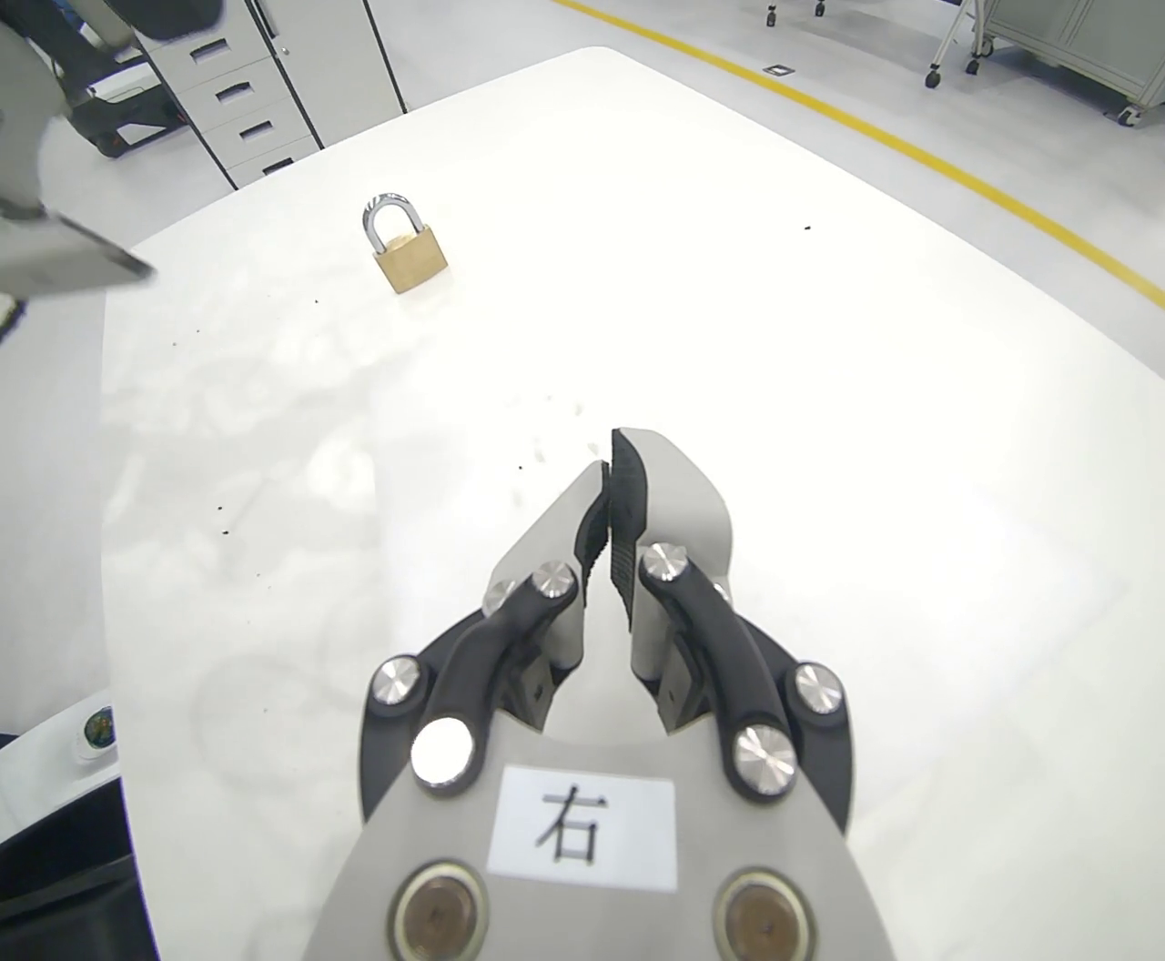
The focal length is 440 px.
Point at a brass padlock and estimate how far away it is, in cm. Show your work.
Location: (410, 258)
Edges: (375, 252), (425, 225)
Size in the image = √((425 - 375)² + (252 - 225)²) = 57 px
Real size ≈ 4.0 cm
Distance = focal length × real size / size in the image = 440 × 4.0 / 57 = 30.9 cm
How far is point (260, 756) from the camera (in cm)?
18.7
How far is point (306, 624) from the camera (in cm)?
21.4
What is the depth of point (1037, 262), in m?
1.244
